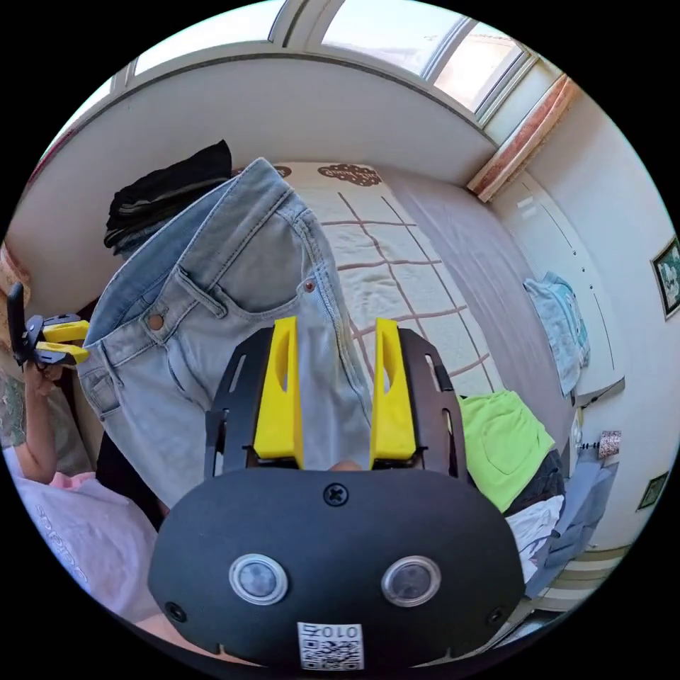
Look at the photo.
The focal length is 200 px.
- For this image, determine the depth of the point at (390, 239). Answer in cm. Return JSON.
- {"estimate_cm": 52.2}
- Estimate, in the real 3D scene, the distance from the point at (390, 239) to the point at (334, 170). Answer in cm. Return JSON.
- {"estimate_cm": 39.5}
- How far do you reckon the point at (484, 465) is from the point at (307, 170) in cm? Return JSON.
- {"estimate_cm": 99.8}
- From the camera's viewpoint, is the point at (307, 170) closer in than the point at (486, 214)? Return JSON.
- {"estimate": true}
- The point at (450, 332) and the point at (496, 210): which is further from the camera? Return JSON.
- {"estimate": "point at (496, 210)"}
